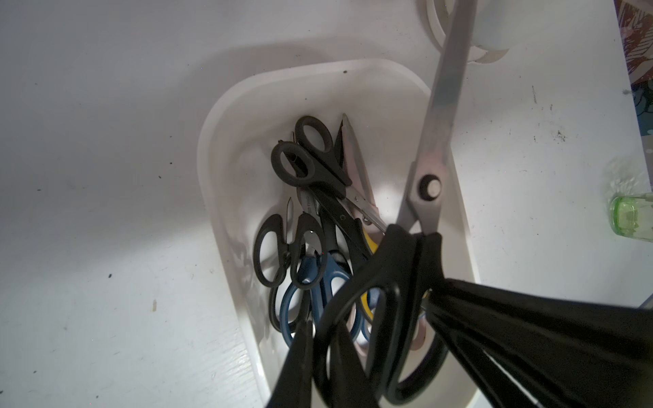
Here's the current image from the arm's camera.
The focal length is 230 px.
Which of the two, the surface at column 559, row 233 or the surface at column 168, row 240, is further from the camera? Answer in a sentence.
Checking the surface at column 559, row 233 against the surface at column 168, row 240, the farther from the camera turns out to be the surface at column 559, row 233.
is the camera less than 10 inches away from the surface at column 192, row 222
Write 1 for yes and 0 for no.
1
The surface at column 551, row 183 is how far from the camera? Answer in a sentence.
The distance between the camera and the surface at column 551, row 183 comes out to 11.8 inches.
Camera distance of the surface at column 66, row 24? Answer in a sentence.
The z-distance from the camera to the surface at column 66, row 24 is 6.1 inches.
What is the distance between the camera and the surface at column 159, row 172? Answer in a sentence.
Looking through the camera, the surface at column 159, row 172 is about 6.7 inches away.
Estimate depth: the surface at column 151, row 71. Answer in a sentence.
The distance between the lens and the surface at column 151, row 71 is 6.6 inches.
